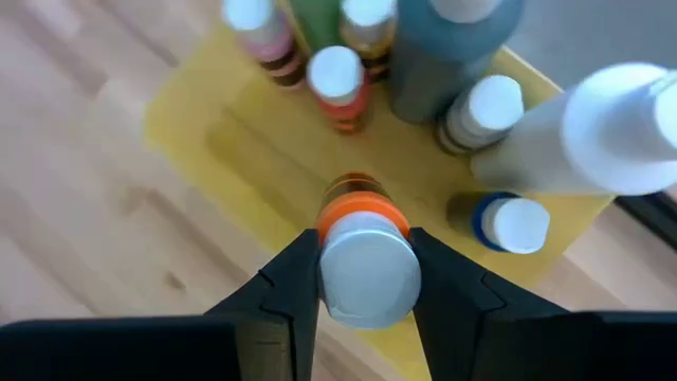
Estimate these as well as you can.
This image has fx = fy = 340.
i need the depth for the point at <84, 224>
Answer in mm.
Around 302 millimeters.
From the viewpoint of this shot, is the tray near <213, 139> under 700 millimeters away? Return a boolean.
True
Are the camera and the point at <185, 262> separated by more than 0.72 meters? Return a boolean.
False
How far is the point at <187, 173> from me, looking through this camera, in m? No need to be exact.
Around 0.29 meters.
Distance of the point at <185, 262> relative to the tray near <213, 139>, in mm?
Around 107 millimeters.
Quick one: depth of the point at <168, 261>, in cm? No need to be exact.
Around 29 centimeters.
